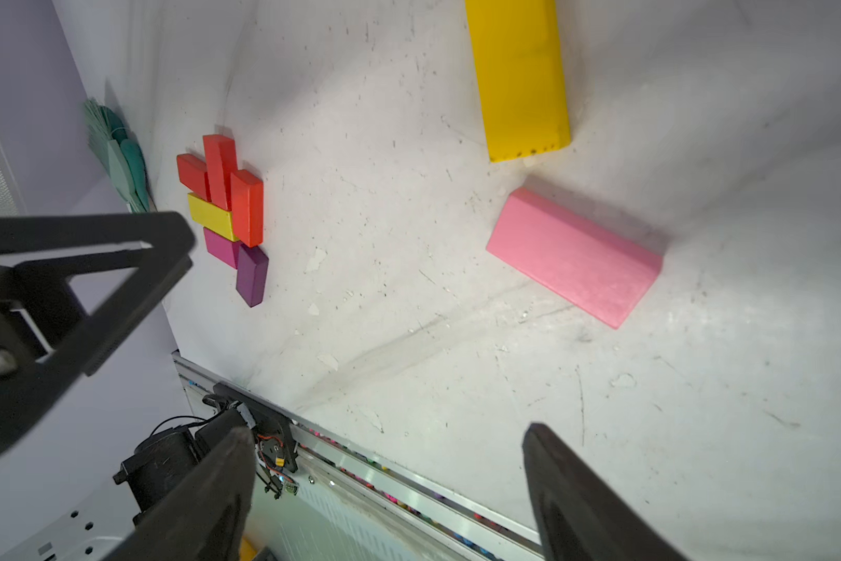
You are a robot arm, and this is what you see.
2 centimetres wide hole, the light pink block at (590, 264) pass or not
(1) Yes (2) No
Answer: (2)
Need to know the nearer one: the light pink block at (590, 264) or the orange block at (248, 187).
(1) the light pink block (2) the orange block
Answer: (1)
